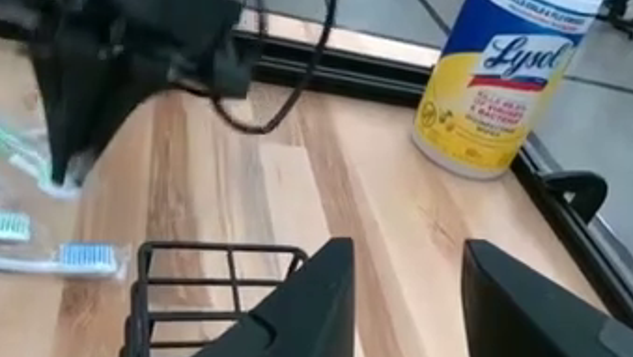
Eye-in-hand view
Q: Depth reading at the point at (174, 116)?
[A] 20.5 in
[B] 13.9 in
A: [A] 20.5 in
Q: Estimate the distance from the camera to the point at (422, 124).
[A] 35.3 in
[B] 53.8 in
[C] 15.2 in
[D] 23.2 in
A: [D] 23.2 in
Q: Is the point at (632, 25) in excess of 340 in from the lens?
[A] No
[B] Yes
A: [A] No
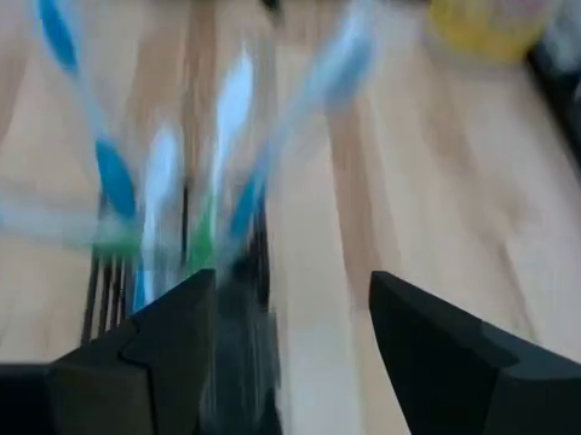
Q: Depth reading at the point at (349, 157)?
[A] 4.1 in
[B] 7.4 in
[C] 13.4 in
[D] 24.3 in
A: [C] 13.4 in
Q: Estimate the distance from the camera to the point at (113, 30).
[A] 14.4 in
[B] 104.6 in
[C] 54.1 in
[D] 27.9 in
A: [A] 14.4 in
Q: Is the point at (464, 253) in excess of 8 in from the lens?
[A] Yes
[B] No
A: [A] Yes
